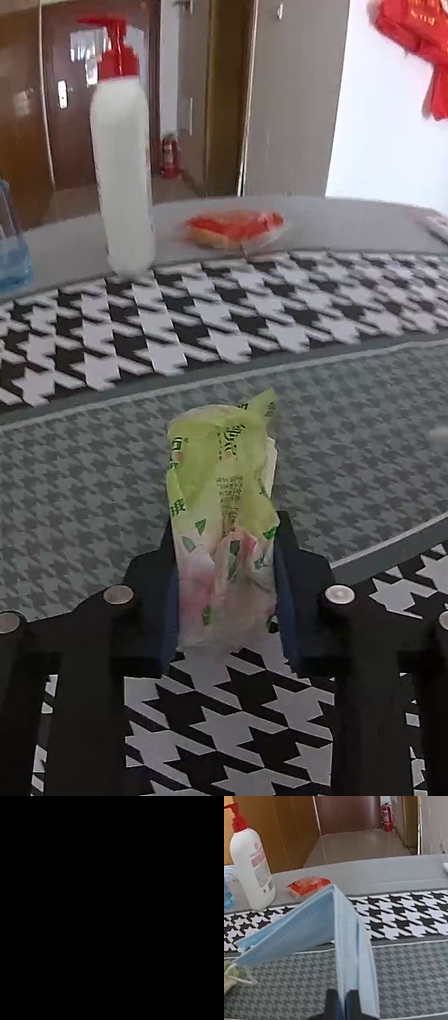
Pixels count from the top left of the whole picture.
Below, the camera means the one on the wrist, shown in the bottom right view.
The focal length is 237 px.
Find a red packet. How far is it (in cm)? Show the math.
Location: (308, 886)
Opposite edges: (290, 891), (329, 879)
Apparent size = sqrt((329 - 290)**2 + (891 - 879)**2) = 41 px
Physical size ~ 7.4 cm
Distance = focal length * physical size / apparent size = 237 * 7.4 / 41 = 42.8 cm
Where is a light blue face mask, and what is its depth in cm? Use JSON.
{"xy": [341, 940], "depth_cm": 13.0}
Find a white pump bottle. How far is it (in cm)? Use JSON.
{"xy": [251, 867], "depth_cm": 36.1}
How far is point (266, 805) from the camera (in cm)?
162.7
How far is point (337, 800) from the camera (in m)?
3.286
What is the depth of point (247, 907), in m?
0.429
